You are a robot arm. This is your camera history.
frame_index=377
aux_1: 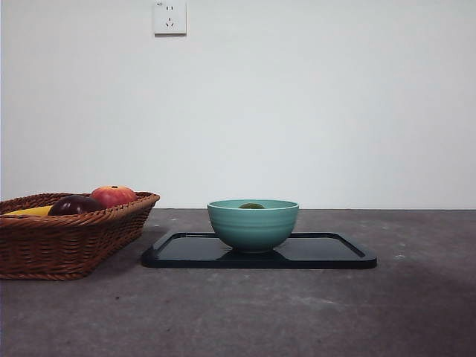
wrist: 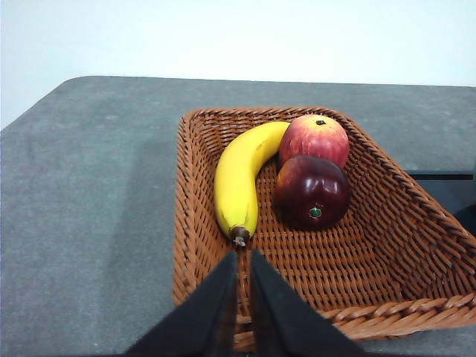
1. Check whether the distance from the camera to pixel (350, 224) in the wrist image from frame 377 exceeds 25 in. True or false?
False.
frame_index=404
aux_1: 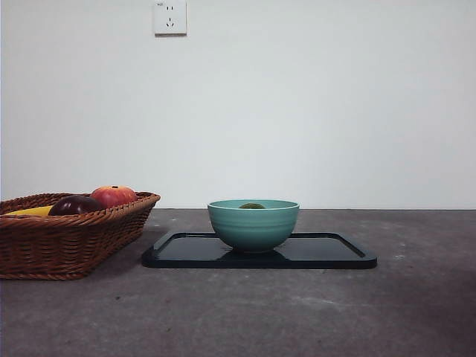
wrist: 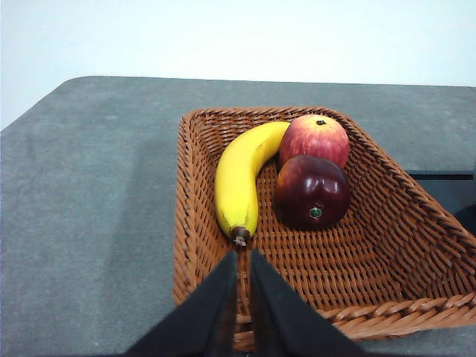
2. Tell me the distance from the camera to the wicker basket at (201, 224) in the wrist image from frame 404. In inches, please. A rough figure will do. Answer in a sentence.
The distance between the lens and the wicker basket at (201, 224) in the wrist image from frame 404 is 9 in.
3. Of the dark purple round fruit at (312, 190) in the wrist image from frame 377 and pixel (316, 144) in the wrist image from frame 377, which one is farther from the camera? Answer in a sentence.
Of pixel (316, 144) in the wrist image from frame 377 and the dark purple round fruit at (312, 190) in the wrist image from frame 377, the one with the larger depth is pixel (316, 144) in the wrist image from frame 377.
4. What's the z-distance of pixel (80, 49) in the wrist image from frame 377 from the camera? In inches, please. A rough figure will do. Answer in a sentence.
As far as I can tell, pixel (80, 49) in the wrist image from frame 377 is 26 in from the camera.
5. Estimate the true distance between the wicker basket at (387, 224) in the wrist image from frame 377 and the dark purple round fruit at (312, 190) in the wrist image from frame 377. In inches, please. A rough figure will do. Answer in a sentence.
distance from the wicker basket at (387, 224) in the wrist image from frame 377 to the dark purple round fruit at (312, 190) in the wrist image from frame 377 is roughly 3 in
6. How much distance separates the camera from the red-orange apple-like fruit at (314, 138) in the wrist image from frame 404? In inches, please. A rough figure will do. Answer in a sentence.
As far as I can tell, the red-orange apple-like fruit at (314, 138) in the wrist image from frame 404 is 13 in from the camera.
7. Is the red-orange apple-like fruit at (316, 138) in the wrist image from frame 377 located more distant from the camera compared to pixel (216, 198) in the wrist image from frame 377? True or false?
True.
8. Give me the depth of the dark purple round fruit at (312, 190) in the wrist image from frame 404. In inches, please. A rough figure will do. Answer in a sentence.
The z-distance from the camera to the dark purple round fruit at (312, 190) in the wrist image from frame 404 is 11 in.
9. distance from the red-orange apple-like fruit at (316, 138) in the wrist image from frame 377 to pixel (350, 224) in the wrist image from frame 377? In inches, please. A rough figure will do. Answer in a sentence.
From the red-orange apple-like fruit at (316, 138) in the wrist image from frame 377 to pixel (350, 224) in the wrist image from frame 377 it is 3 in.
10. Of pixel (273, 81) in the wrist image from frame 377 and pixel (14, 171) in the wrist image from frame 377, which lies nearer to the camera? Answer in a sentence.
Between pixel (273, 81) in the wrist image from frame 377 and pixel (14, 171) in the wrist image from frame 377, the one more in the foreground is pixel (14, 171) in the wrist image from frame 377.
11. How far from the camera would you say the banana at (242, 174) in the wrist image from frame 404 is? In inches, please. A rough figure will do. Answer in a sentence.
The banana at (242, 174) in the wrist image from frame 404 is at a depth of 12 in.
